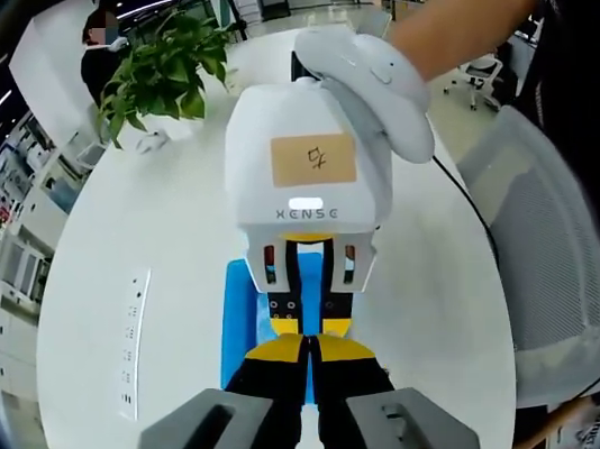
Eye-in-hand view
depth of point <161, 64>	35.7cm
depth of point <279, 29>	336.4cm
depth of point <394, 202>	35.1cm
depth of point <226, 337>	23.9cm
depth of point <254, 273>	15.7cm
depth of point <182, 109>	46.2cm
